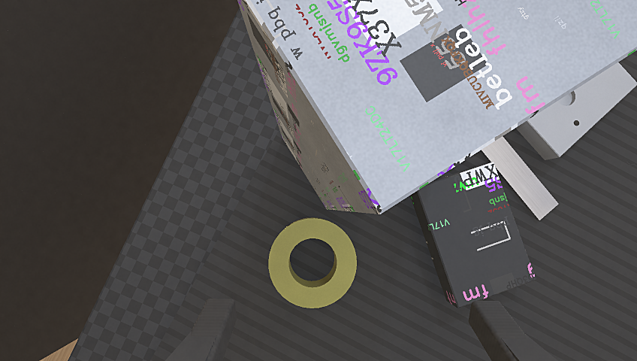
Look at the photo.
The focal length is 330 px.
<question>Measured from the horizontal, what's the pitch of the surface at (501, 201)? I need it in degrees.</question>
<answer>0</answer>
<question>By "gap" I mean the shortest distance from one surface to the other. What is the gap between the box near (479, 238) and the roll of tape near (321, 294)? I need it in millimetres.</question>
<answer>53</answer>
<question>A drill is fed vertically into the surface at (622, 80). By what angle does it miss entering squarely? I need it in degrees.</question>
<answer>0</answer>
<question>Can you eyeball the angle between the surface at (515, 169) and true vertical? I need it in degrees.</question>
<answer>90</answer>
